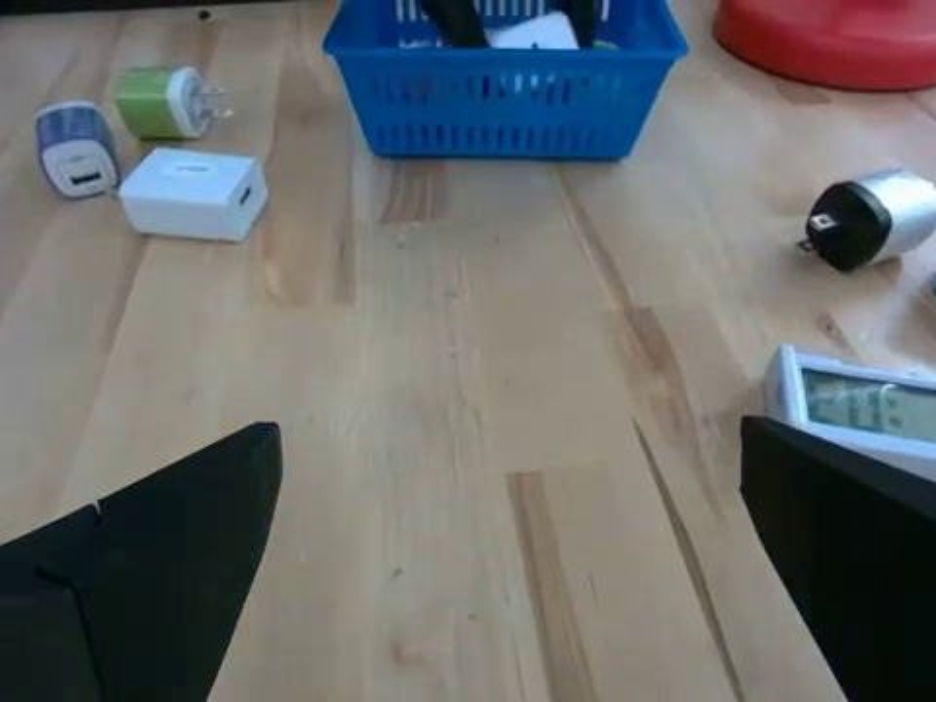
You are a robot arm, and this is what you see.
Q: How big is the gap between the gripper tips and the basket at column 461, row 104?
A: roughly 21cm
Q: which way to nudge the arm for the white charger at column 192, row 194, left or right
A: left
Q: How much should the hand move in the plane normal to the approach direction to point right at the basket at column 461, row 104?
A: 1cm left, 6cm up
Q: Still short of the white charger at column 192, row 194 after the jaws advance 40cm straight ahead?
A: nope
